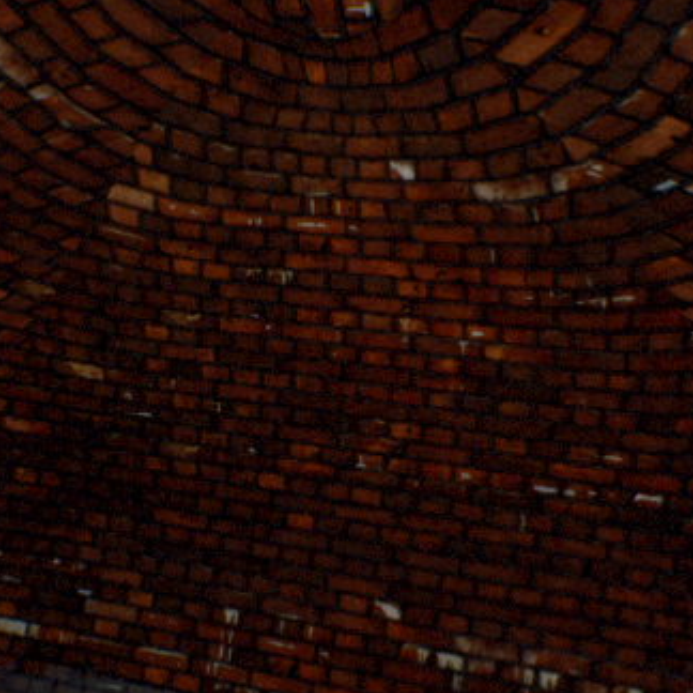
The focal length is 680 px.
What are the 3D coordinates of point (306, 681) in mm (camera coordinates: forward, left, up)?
(3411, 209, -1705)

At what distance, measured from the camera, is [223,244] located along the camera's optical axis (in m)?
3.00

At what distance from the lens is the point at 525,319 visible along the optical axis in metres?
2.96

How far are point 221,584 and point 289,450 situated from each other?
83cm

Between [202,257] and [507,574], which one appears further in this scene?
[507,574]

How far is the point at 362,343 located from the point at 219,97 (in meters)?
1.27

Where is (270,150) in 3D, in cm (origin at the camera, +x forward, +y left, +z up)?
(261, 30, 74)

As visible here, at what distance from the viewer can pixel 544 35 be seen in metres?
1.97

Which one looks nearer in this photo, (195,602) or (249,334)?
(249,334)

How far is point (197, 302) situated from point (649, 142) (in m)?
1.98

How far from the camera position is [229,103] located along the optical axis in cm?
243

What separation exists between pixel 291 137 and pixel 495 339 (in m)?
1.23

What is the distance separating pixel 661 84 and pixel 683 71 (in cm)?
8

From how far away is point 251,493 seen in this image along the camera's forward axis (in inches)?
139

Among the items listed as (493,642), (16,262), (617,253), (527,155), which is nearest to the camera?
(527,155)

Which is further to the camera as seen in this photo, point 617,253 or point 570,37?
point 617,253

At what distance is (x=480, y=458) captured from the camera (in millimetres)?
3292

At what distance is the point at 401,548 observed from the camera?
342 cm

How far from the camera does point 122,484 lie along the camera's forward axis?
11.9 ft

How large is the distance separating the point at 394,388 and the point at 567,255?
0.99m

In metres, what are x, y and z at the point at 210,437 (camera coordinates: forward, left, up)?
(3.51, 0.72, -0.48)

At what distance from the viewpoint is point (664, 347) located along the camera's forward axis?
2.82m

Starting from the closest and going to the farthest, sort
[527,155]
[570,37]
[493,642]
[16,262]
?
[570,37], [527,155], [16,262], [493,642]
